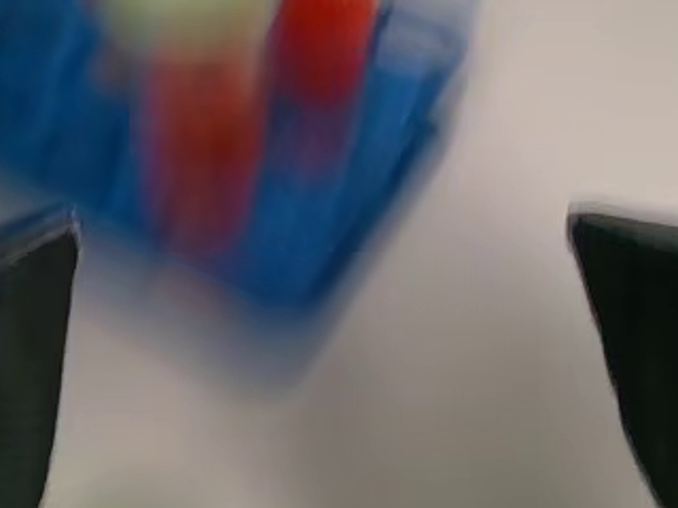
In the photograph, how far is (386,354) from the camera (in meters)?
0.23

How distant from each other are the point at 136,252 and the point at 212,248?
19mm

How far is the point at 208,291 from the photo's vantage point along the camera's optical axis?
195mm

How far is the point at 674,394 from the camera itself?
8.6 cm

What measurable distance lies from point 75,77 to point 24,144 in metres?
0.03

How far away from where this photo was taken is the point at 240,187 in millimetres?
201

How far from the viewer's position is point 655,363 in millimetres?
90

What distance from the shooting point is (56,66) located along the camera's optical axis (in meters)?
0.23

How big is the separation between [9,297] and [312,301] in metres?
0.13

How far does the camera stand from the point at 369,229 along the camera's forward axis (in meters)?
0.23

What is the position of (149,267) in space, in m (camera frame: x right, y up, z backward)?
(-0.045, -0.003, -0.198)

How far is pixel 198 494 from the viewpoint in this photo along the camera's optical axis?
0.20 m

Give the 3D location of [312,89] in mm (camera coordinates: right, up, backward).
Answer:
(-7, 45, -227)

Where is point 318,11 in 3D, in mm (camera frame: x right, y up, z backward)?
(-5, 61, -208)

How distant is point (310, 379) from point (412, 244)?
57 millimetres

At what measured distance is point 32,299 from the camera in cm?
8.4
